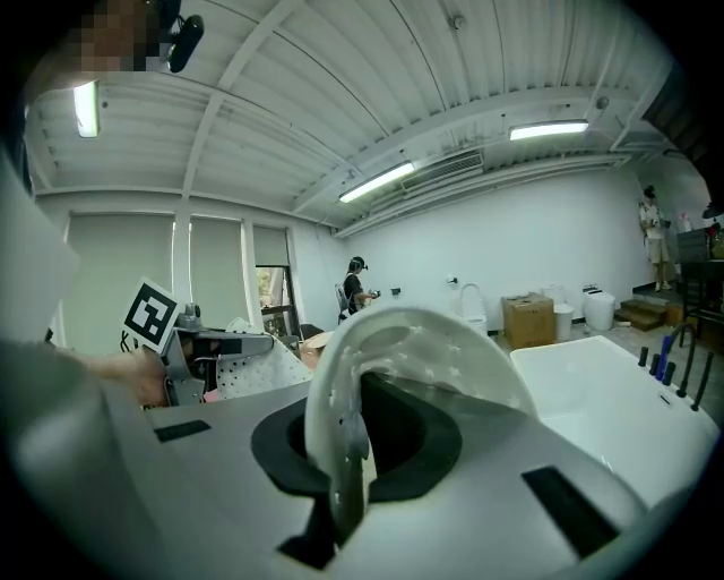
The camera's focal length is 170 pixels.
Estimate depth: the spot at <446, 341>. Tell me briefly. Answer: That's 0.3 ft.
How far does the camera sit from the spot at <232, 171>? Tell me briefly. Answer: I'd say 5.8 ft.
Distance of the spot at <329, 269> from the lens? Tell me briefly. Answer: Its depth is about 12.3 ft.
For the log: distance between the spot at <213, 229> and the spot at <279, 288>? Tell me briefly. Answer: About 5.1 ft apart.
